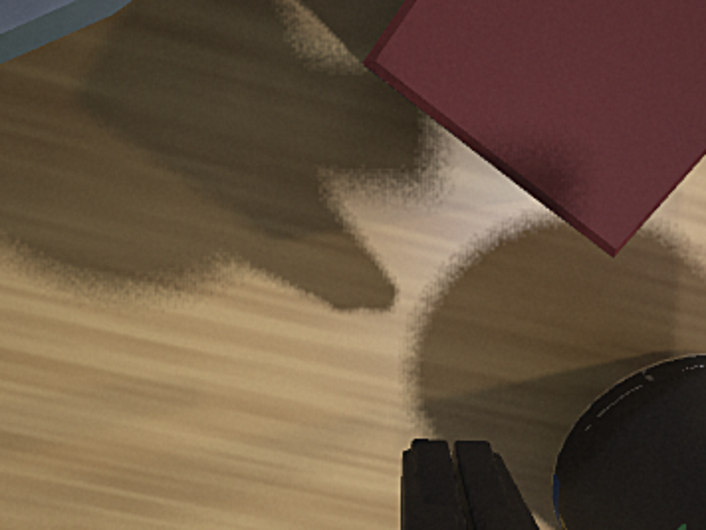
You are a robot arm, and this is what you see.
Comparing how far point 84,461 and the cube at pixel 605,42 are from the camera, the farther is point 84,461.
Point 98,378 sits 14.7 centimeters from the camera.
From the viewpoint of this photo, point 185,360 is 14.6 centimeters away.
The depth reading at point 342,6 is 12.3 centimeters.
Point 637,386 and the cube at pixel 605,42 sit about 8.4 centimeters from each other.
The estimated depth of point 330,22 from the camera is 12.3 centimeters.
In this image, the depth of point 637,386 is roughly 13.5 centimeters.
